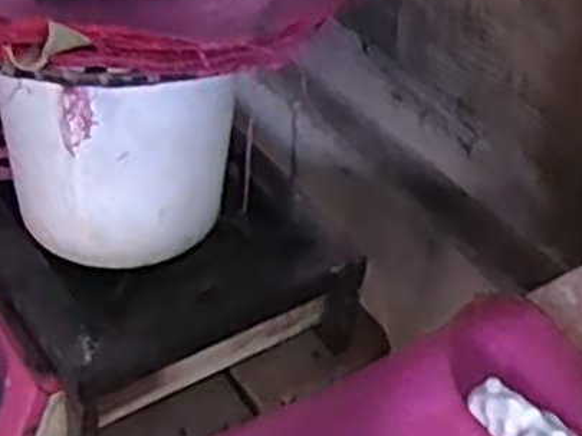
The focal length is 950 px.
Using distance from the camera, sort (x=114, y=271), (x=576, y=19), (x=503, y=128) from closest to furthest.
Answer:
(x=114, y=271), (x=576, y=19), (x=503, y=128)

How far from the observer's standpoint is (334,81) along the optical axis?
124.2 cm

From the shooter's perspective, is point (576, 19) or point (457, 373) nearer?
point (457, 373)

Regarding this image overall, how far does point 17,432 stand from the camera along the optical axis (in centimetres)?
84.0

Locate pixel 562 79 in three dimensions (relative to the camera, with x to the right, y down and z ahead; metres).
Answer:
(0.308, -0.157, 1.072)

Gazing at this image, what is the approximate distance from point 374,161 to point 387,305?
178 millimetres

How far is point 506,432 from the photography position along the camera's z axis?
0.665 meters

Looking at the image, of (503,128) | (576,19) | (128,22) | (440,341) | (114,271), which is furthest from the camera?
(503,128)

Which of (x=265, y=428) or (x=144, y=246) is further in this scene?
(x=144, y=246)

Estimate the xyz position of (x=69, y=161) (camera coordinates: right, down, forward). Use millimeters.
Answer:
(-180, -46, 776)

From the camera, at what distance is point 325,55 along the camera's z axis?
125.5 centimetres

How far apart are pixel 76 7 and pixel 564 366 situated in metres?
0.453

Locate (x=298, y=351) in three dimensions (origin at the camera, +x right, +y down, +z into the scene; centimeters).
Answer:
(0.8, 14.1, 101.6)

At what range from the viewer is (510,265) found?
101.9 centimetres

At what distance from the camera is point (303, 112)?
126.8 centimetres

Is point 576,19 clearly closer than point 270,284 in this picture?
No

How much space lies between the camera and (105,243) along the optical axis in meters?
0.863

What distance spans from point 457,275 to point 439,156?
14.2 cm

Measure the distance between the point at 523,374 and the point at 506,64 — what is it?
502 millimetres

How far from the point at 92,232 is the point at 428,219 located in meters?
0.435

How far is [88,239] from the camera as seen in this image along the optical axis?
2.797ft

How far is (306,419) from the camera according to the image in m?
0.698

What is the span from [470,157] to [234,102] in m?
0.339
